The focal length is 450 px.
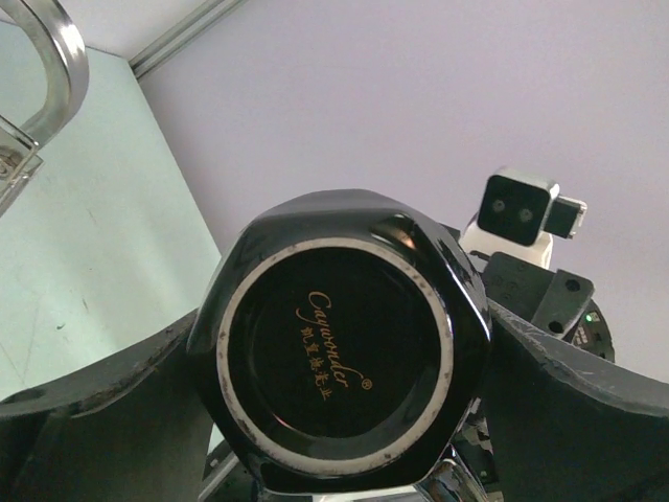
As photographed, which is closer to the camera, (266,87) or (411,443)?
(411,443)

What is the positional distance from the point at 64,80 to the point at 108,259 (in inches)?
21.35

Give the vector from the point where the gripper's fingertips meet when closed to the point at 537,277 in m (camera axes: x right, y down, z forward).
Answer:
(0.115, -0.002, 0.113)

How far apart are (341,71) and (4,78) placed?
19.90 inches

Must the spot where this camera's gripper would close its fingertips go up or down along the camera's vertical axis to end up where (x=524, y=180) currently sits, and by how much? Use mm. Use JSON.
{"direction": "up", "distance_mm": 63}

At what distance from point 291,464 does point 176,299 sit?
0.70 m

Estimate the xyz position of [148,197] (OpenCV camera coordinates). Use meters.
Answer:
(-0.320, -0.093, 0.793)

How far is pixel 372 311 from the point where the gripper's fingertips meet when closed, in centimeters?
5.5

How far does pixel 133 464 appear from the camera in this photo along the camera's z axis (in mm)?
84

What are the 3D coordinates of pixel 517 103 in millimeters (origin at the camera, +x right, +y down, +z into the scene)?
(303, -244, 725)

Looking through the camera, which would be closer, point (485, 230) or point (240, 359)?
point (240, 359)

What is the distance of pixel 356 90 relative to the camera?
80.7 cm

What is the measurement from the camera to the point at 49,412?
0.06 metres

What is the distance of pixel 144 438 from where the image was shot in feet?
0.29

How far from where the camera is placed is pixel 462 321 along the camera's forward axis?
0.301 ft

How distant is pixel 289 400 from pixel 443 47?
77.3 centimetres

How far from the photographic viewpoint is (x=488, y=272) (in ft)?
0.90

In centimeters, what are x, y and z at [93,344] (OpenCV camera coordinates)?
(-30.8, 12.0, 58.9)

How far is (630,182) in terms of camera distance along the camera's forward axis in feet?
2.27

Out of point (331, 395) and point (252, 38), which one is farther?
point (252, 38)

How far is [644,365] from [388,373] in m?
0.84

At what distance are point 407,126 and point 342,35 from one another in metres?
0.20

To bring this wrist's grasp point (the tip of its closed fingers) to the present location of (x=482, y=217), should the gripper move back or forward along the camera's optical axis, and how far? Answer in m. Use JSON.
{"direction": "forward", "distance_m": 0.148}

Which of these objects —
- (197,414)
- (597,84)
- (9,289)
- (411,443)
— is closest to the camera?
(411,443)

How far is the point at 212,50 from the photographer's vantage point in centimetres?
88.6

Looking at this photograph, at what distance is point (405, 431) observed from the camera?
9.5 centimetres

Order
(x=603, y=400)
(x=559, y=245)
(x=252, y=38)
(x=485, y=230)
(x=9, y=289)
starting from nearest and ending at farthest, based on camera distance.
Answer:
(x=603, y=400), (x=485, y=230), (x=9, y=289), (x=559, y=245), (x=252, y=38)
